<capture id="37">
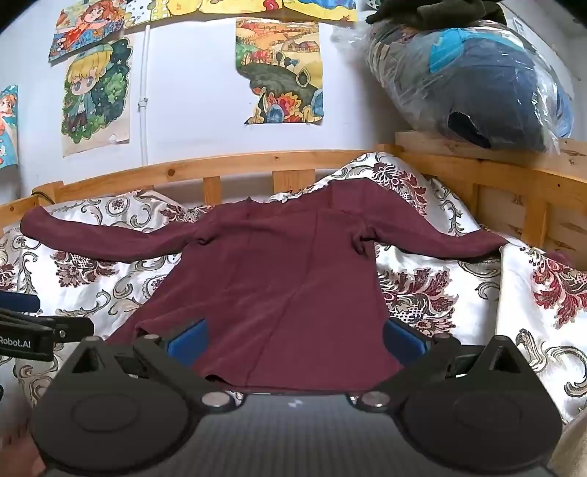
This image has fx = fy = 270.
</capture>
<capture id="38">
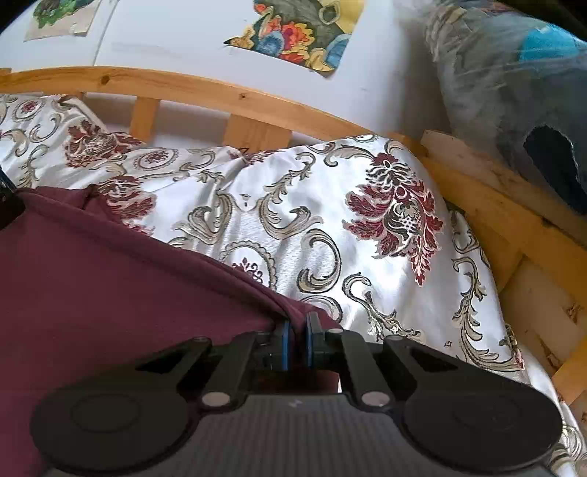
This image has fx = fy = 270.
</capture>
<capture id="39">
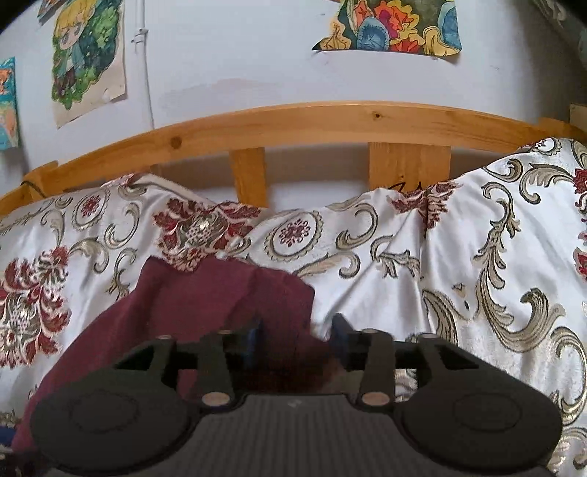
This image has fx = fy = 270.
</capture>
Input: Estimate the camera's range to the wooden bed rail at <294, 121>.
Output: Roughly 31.9 centimeters
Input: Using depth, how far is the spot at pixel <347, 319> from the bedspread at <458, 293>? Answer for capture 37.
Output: Roughly 14.7 centimeters
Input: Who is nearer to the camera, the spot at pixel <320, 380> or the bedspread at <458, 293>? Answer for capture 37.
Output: The spot at pixel <320, 380>
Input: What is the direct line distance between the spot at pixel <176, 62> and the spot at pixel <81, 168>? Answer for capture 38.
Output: Roughly 28.6 centimeters
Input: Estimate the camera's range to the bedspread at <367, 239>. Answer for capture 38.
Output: Roughly 28.4 centimeters
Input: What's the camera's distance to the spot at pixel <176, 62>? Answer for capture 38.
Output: Roughly 40.5 centimeters
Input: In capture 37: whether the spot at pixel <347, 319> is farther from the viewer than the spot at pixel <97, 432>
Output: Yes
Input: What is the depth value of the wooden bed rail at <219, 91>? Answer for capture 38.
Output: Roughly 40.1 centimeters
